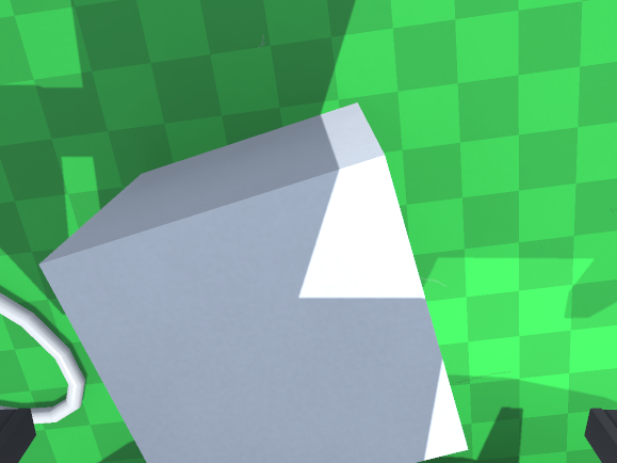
The distance separating the cube at <262, 315> and the surface at <163, 44> is roughly 5.8 centimetres.
The z-distance from the camera to the surface at <163, 44> is 10.3 centimetres.
The cube at <262, 315> appears at a camera distance of 7.2 centimetres.
The surface at <536, 443> and the surface at <577, 459> are 1.1 centimetres apart.
Between the surface at <538, 370> and the surface at <609, 59>, the nearer to the camera turns out to be the surface at <609, 59>.
Measured from the camera, the surface at <569, 220> is 11.4 centimetres away.
From the surface at <538, 370> to the surface at <609, 59> it is 6.7 centimetres.
